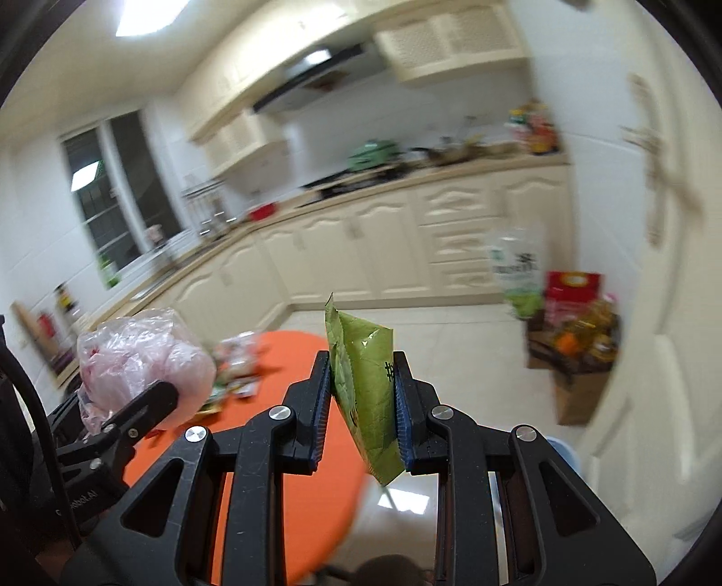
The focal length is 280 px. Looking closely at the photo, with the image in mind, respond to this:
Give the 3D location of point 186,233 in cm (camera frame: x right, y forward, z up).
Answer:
(-145.2, 201.4, 48.7)

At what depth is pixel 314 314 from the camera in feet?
6.97

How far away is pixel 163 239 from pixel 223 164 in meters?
0.85

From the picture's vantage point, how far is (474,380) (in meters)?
1.12

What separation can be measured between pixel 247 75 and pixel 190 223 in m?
1.30

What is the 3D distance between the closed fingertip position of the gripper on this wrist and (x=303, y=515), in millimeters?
223

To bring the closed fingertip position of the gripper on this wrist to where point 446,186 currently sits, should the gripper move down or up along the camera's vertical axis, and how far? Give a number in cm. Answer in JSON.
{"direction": "up", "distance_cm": 54.9}

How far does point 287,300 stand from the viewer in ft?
7.32

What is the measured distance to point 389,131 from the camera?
1707 mm

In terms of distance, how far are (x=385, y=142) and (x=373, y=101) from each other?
496 mm

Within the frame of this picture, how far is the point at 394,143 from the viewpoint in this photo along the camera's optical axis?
58.84 inches

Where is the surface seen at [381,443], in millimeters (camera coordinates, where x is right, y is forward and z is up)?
(9, 93, -57)

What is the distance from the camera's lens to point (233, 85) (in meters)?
1.48

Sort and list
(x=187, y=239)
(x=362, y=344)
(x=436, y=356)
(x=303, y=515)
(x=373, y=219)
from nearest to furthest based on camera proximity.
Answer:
(x=362, y=344) < (x=303, y=515) < (x=436, y=356) < (x=373, y=219) < (x=187, y=239)

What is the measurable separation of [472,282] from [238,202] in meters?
2.19

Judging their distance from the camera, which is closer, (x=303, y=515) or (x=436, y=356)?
(x=303, y=515)

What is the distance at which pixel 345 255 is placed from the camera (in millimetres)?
1747

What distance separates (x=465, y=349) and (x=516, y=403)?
0.43 meters

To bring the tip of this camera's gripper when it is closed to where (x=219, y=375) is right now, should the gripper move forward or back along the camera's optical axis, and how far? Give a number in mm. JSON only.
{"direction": "forward", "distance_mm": 331}

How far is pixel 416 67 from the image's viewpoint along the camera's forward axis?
1147 mm

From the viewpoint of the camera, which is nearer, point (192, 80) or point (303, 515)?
point (303, 515)

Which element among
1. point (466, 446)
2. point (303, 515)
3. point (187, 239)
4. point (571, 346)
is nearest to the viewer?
point (466, 446)

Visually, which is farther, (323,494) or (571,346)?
(571,346)

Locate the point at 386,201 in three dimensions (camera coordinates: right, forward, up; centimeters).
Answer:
(15.5, 143.7, 47.6)

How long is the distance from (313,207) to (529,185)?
1227 mm

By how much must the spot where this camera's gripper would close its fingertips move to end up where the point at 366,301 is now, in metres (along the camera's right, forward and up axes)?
(0.060, 1.755, -0.040)

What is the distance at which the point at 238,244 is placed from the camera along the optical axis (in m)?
1.86
